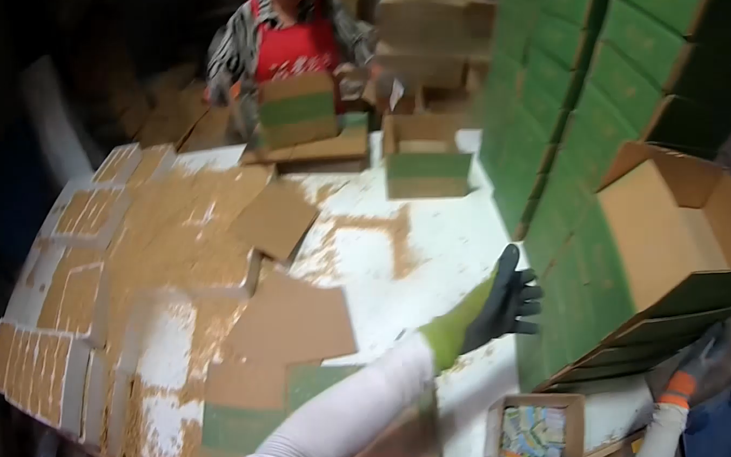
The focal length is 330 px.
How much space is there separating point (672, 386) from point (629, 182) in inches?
12.10

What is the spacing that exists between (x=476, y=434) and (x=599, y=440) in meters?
0.307

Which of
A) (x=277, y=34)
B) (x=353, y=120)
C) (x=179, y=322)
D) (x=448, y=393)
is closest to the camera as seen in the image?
(x=448, y=393)

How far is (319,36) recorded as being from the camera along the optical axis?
1.073m

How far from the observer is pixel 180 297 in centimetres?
80.7

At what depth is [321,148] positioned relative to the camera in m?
1.094

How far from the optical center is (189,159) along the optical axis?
1303 mm

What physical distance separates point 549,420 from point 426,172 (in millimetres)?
740

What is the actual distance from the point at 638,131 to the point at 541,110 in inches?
12.60

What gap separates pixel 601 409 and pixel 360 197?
920 millimetres

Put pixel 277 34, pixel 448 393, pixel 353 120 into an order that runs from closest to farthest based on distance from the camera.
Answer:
pixel 448 393
pixel 277 34
pixel 353 120

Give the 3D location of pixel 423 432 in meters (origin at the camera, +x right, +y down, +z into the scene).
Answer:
(0.090, 0.371, 0.514)

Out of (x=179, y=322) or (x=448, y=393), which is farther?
(x=179, y=322)

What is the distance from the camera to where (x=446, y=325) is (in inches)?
13.11

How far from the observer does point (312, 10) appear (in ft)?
3.284

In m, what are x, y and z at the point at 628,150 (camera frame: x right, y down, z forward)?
(0.321, -0.095, 0.305)

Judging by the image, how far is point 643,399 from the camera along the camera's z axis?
0.518 m

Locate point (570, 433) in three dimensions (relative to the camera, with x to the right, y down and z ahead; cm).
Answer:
(37.9, 41.5, 46.6)

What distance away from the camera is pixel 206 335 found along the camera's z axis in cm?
76.0

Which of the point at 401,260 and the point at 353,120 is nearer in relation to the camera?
the point at 401,260

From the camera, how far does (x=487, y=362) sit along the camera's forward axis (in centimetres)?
67.7

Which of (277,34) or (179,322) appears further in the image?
(277,34)

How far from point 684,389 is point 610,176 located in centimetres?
33.8
